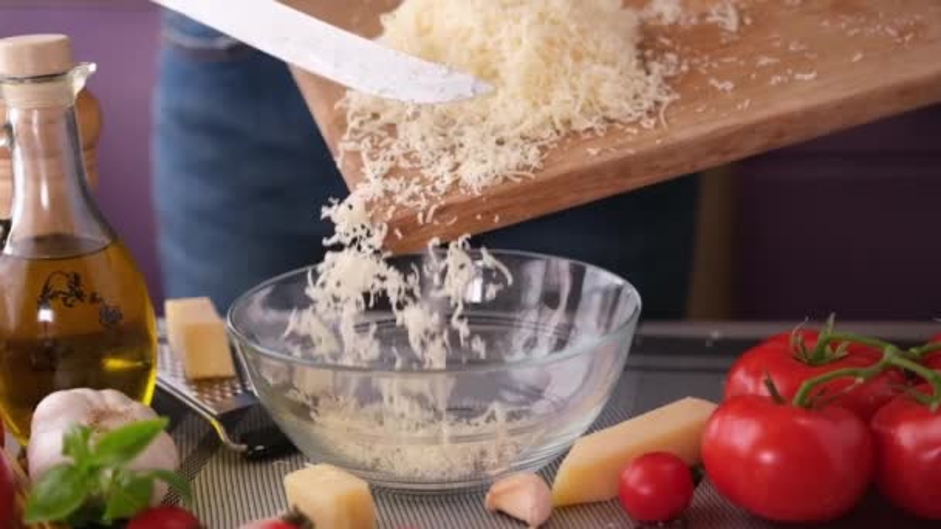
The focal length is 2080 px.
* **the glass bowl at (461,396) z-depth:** 924 mm
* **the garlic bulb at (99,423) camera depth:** 904 mm
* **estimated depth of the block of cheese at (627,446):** 931 mm
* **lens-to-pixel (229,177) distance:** 1485 mm
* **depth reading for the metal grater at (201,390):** 1035 mm
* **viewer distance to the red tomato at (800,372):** 935 mm
